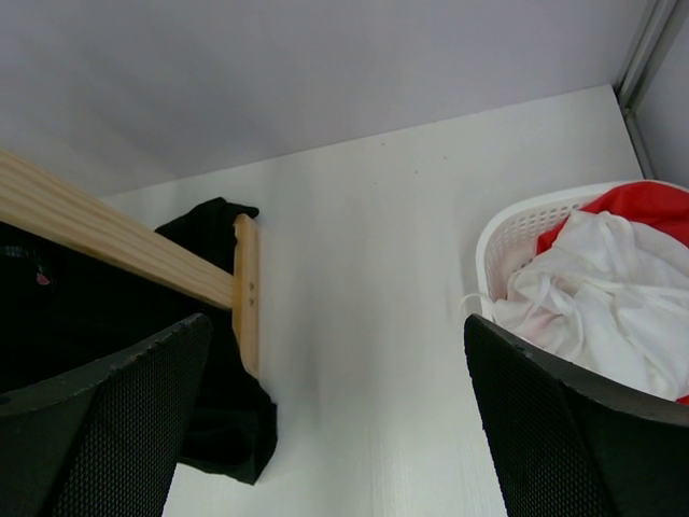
Compared with the gripper, is the wooden rod @ column 39, row 204 farther left? Format: JSON
Answer: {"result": true}
camera-relative depth of the white basket @ column 506, row 248 versus the wooden rod @ column 39, row 204: farther or closer? Format: JSON
Answer: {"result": "farther"}
I need the wooden rod @ column 39, row 204 at the white basket @ column 506, row 248. Do I move it left or right in the picture? Format: JSON
Answer: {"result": "right"}
